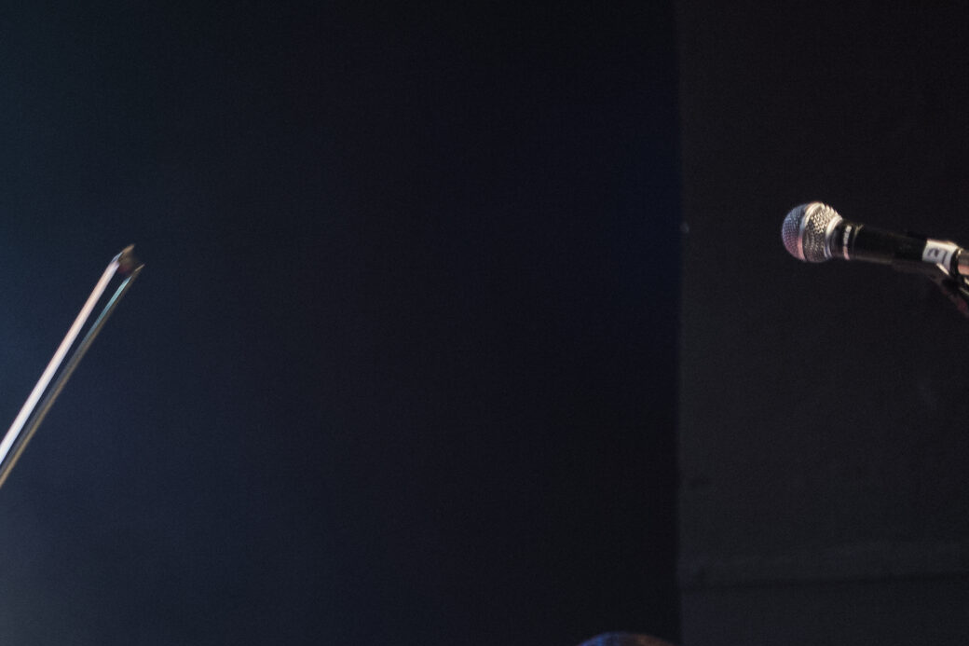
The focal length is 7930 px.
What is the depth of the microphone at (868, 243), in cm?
685.0
